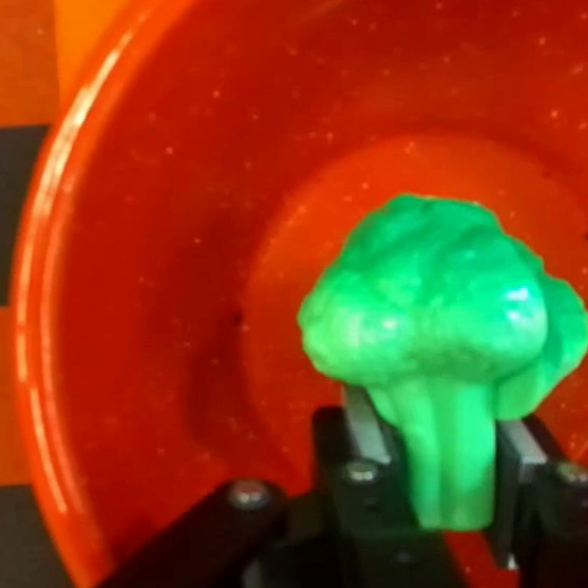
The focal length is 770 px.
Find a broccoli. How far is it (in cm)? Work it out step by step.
Pixel: (440, 323)
Opposite edges: (383, 417), (534, 254)
Size in pixels = √((534 - 383)² + (417 - 254)²) = 222 px
Real size ≈ 3.9 cm
Distance = focal length × real size / size in pixels = 770 × 3.9 / 222 = 13.5 cm
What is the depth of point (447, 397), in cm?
13.2
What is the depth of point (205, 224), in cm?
15.8
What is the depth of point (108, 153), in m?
0.130
